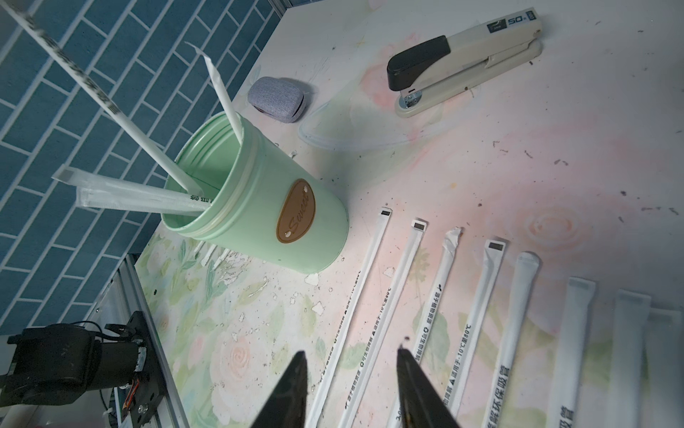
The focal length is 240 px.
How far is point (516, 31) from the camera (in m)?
0.23
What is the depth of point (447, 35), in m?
0.32
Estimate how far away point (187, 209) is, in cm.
20.1
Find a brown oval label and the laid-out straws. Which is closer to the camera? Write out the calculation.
Brown oval label: at (295, 210), depth ≈ 21.9 cm
Laid-out straws: at (519, 296), depth ≈ 19.2 cm
Compare the depths: 19.2 < 21.9
Answer: laid-out straws
